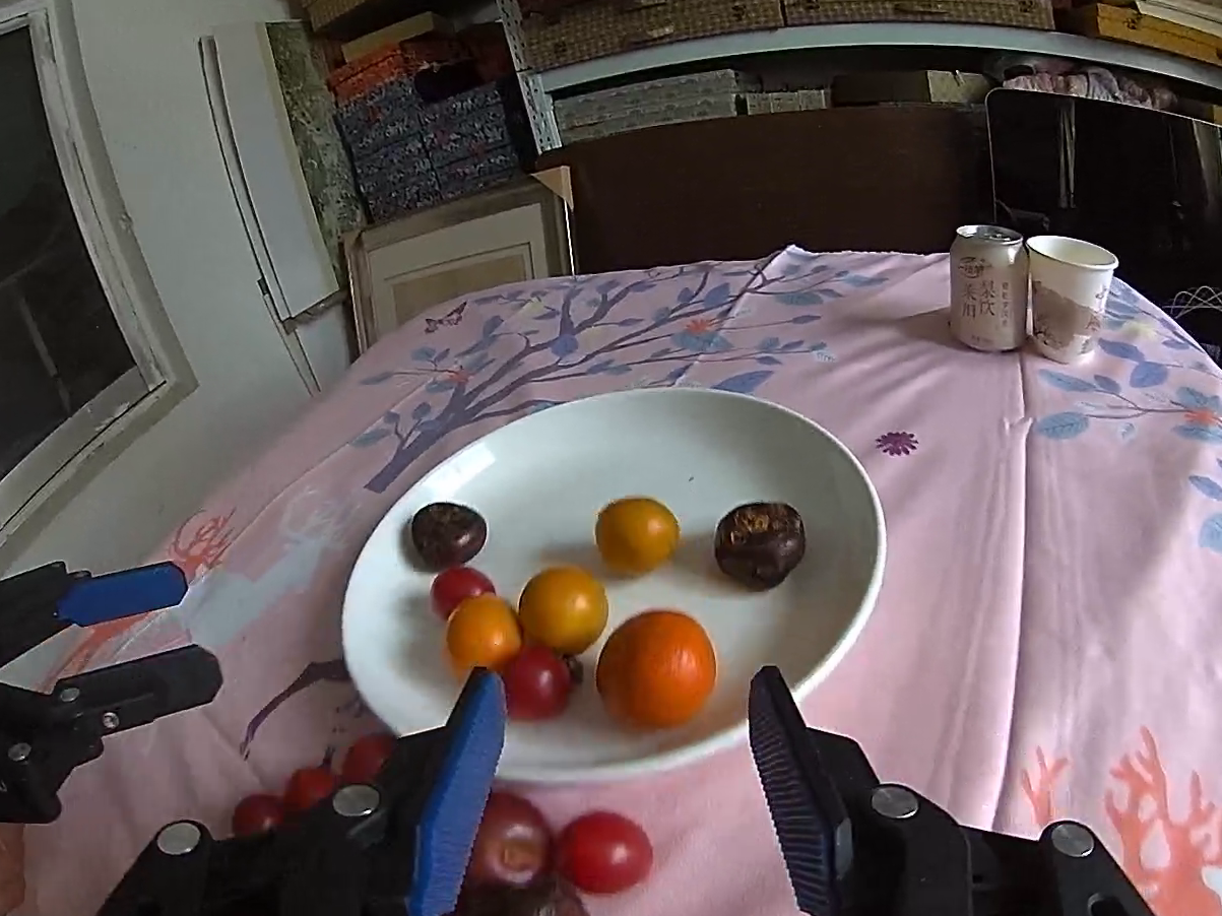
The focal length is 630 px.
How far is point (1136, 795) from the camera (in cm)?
15.3
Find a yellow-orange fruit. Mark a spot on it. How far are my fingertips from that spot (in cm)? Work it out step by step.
Where the fingertips would meet: at (634, 697), depth ≈ 12.9 cm
Yellow-orange fruit: at (636, 534), depth ≈ 28.9 cm
Ahead = object depth - fingertip depth = 28.9 - 12.9 = 16.0 cm
Right of the fingertips ≈ 0.2 cm
Down from the fingertips ≈ -3.2 cm
Straight-line distance = √(ahead² + right² + down²) = √(16.0² + 0.2² + (-3.2)²) = 16.3 cm
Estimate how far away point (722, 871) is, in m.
0.186
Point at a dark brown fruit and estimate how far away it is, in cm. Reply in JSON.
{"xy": [448, 534], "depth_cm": 31.8}
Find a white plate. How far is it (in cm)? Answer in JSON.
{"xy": [727, 443], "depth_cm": 35.0}
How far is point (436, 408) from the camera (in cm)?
51.9
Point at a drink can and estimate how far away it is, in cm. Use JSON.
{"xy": [988, 287], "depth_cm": 38.0}
